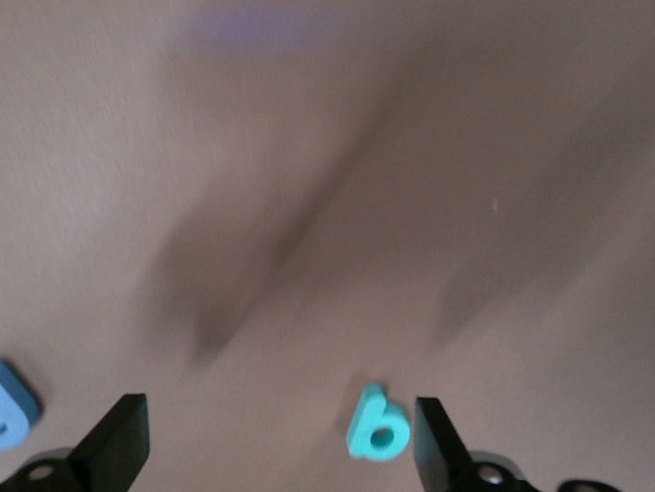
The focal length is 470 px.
From the camera's point of view, is the surface at (412, 213) more than 20 cm away? Yes or no?
=> No
Depth to the surface at (150, 270), please. I need it in centimeters. Round it.
=> 17
Between the surface at (376, 288) and the surface at (289, 114), which is further from where the shot was taken?
=> surface at (376, 288)
Estimate the camera's range to the surface at (16, 351). I need it in centimeters. Round it.
=> 17
Along the viewing direction, how far away is the surface at (124, 220)? I need it in centimeters. Round it.
=> 16
How far from the camera would you say the surface at (292, 352) is? I need it in centimeters. Round it.
=> 18
